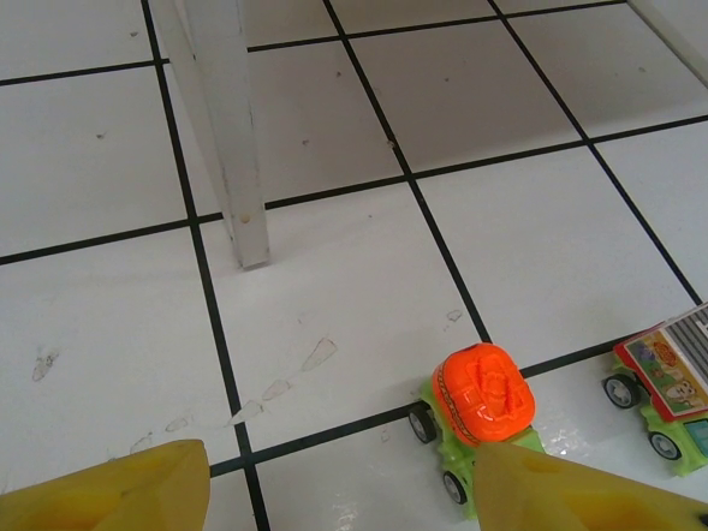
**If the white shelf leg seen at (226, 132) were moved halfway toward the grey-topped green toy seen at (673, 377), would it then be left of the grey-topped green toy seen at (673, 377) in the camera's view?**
yes

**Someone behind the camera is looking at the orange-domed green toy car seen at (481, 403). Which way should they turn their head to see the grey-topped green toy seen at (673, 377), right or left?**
right

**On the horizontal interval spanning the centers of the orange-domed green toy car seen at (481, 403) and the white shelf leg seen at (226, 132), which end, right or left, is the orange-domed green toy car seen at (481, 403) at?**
right

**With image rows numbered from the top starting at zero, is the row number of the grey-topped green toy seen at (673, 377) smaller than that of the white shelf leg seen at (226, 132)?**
no

